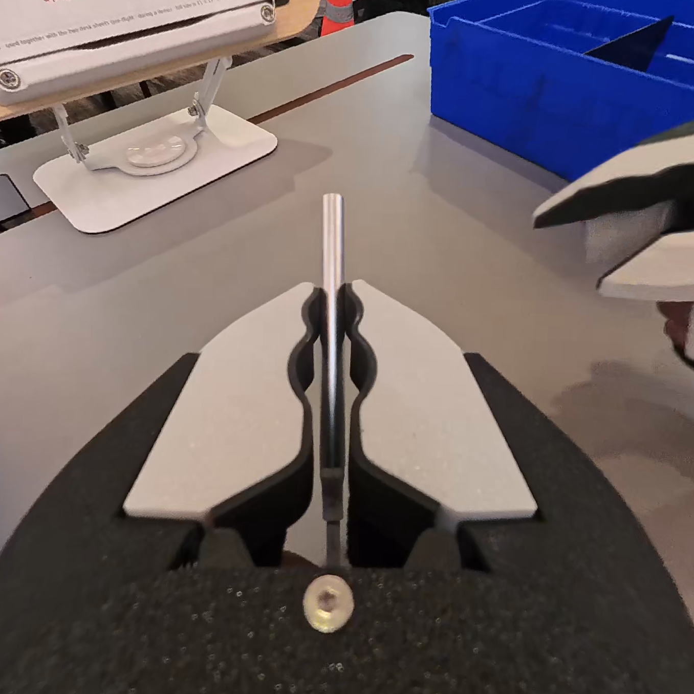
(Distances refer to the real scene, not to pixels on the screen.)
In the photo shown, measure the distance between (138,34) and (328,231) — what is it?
28.7 cm

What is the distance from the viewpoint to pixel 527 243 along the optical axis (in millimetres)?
333

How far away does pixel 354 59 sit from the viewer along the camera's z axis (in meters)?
0.577

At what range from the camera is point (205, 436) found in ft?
0.247

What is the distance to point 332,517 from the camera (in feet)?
0.411

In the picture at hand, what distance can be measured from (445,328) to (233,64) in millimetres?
2906

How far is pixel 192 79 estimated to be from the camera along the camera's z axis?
2351 mm

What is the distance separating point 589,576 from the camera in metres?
0.059

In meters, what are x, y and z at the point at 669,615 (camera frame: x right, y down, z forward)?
(0.040, 0.033, 0.056)

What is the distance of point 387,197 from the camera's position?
14.79 inches

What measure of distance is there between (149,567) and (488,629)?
1.71 inches

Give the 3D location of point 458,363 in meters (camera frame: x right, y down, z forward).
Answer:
(0.025, 0.003, 0.093)

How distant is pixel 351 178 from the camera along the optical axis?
0.396 metres

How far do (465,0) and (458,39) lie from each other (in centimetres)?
7.1

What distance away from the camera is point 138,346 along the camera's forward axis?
0.284 meters

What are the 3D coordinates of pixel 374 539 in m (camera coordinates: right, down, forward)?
(0.013, 0.093, 0.211)

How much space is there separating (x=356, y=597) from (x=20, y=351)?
0.327 meters

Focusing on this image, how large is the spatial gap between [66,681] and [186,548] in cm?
1.8
